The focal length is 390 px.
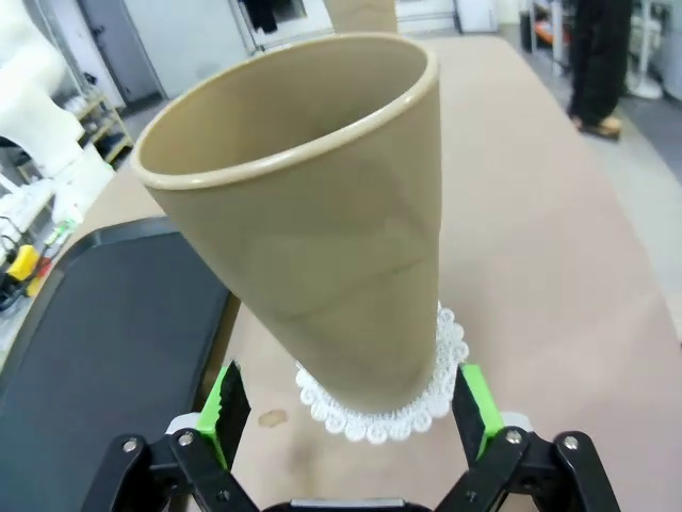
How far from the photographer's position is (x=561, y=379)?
0.170 m

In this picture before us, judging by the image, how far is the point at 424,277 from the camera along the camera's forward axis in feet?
0.380

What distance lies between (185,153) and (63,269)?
35.6cm

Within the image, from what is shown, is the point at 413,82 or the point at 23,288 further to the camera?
the point at 23,288

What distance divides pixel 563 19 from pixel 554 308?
2.602m

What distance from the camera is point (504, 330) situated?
19.8cm

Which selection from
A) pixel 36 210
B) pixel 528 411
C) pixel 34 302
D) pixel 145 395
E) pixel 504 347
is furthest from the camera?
pixel 36 210

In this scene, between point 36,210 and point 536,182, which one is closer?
point 536,182

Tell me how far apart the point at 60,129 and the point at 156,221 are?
39.3 cm

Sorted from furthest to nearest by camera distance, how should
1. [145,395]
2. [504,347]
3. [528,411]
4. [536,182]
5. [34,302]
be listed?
[34,302] > [536,182] > [145,395] > [504,347] > [528,411]

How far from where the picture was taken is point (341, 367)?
13.5 centimetres

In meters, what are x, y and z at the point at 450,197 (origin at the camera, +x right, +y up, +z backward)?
(0.077, 0.051, -0.278)

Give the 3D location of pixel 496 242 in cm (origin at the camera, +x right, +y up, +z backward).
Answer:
(9.7, 1.6, -23.9)

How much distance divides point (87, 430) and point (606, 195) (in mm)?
413

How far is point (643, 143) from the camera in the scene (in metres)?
1.488

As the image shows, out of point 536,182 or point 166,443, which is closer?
point 166,443

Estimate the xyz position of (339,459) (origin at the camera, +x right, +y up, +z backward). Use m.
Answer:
(-0.004, -0.094, -0.174)

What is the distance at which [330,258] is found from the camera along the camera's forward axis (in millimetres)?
89

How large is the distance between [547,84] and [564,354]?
99.10 inches

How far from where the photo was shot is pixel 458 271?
0.232 metres

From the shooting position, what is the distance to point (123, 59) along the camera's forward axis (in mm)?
3509

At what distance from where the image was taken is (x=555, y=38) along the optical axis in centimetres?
192.4

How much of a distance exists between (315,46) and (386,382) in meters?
0.128
